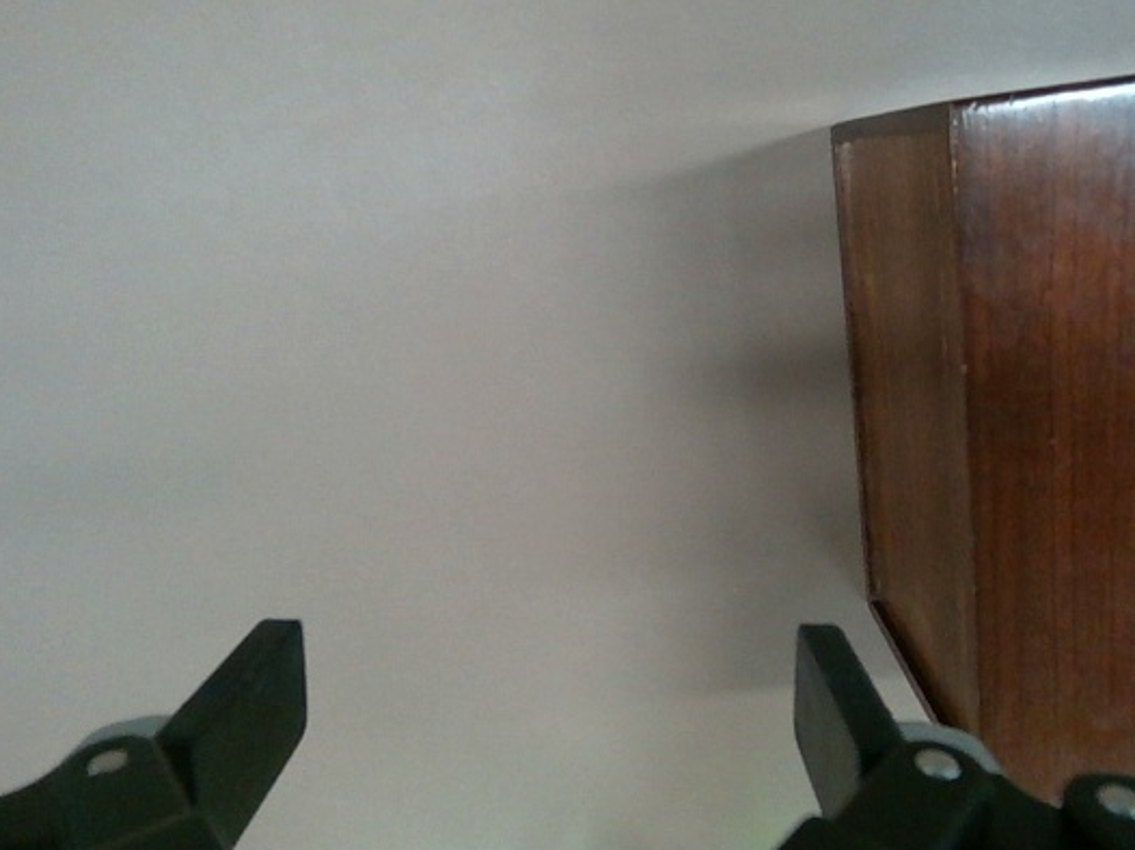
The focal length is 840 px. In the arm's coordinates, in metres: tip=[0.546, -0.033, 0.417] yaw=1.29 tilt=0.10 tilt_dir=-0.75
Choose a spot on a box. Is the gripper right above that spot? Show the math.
Box: pixel (1114, 430)
Going straight down, the gripper lands at: (614, 334)
Offset right in the image: about 0.227 m
Offset up in the image: about -0.014 m
Image right, in the arm's axes = (cos(yaw), sin(yaw)) = (cos(1.29), sin(1.29)) = (0.277, 0.961)
Image up, in the arm's axes = (-sin(yaw), cos(yaw)) = (-0.961, 0.277)
Move = offset right * image right + offset up * image up = 0.227 * (0.277, 0.961) + (-0.014) * (-0.961, 0.277) = (0.076, 0.214) m
New position = tip + move = (0.546, -0.033) + (0.076, 0.214) = (0.622, 0.181) m
Length of the move = sqrt(0.076^2 + 0.214^2) = 0.227 m
Lined up (within 0.02 m)? 0.227 >= 0.02, so no
